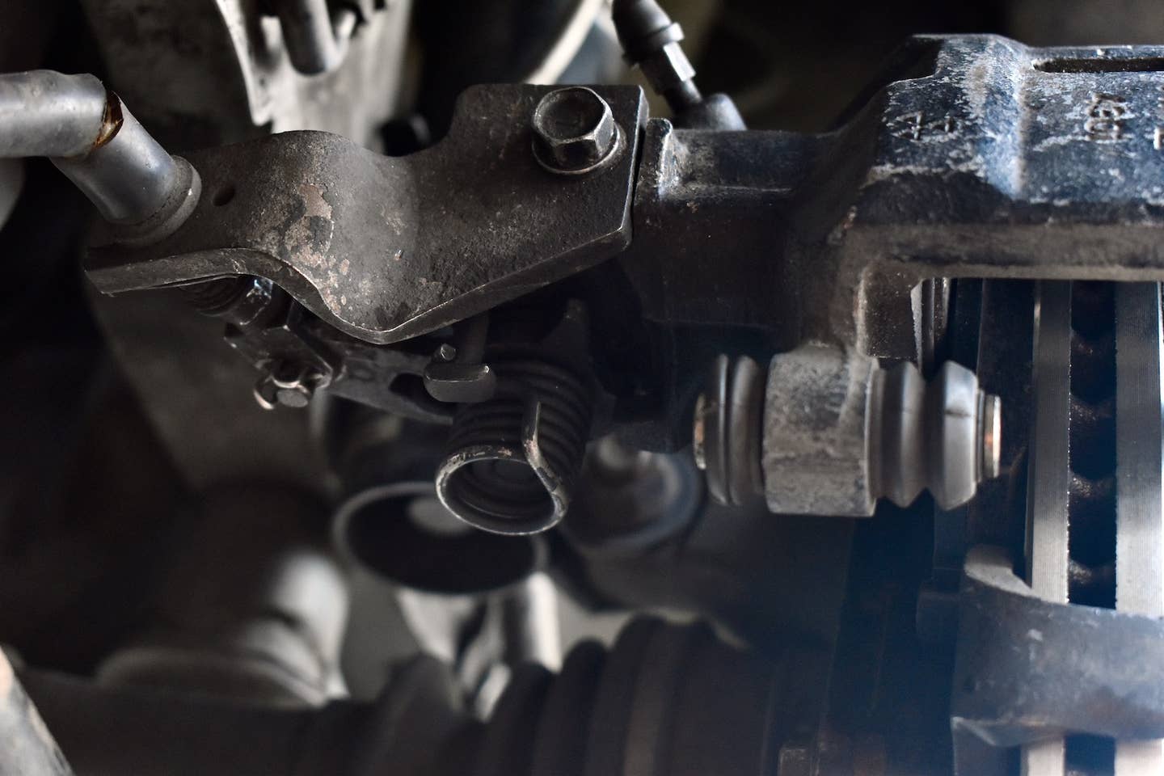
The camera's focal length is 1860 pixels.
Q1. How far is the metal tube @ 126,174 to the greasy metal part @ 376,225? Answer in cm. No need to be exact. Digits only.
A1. 4

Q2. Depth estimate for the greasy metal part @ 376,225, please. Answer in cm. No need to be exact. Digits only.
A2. 34

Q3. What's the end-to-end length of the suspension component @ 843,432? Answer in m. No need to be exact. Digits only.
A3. 0.05

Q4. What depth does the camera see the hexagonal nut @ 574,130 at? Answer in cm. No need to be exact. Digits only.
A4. 34

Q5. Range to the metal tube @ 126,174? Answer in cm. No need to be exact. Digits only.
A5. 32

